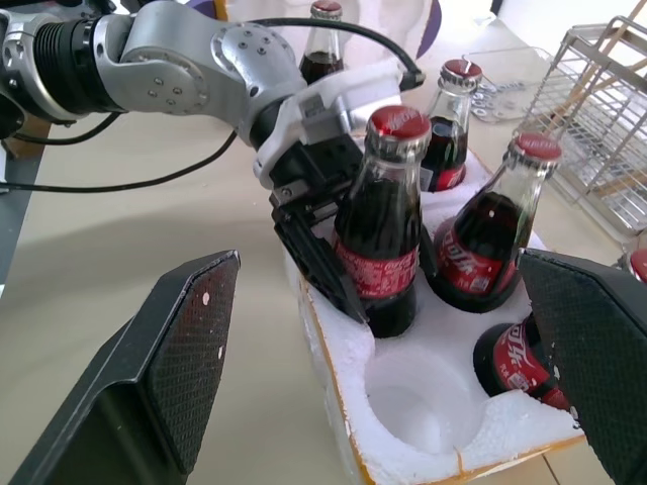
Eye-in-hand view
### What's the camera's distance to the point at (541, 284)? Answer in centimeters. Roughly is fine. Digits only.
9

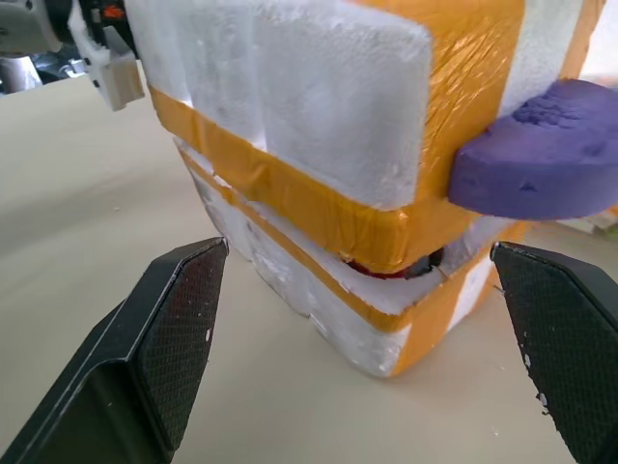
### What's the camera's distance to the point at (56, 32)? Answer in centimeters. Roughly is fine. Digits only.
29

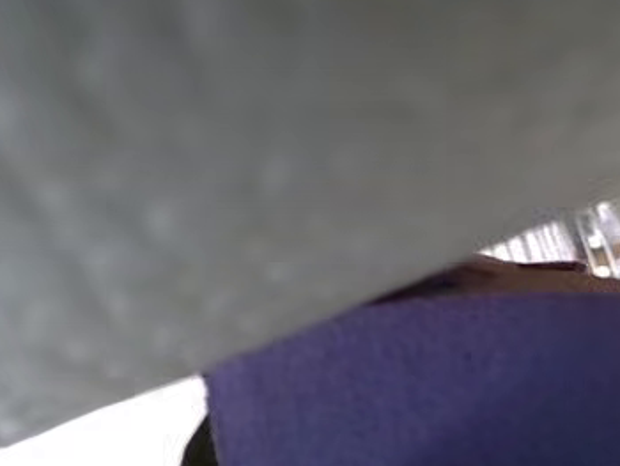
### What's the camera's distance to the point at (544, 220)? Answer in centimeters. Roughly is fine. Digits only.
6

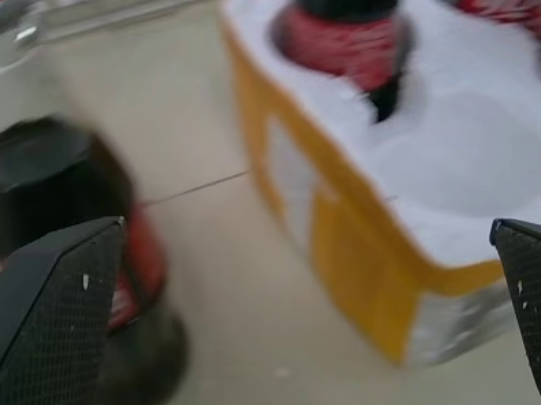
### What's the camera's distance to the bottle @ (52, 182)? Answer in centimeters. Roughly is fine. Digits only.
15

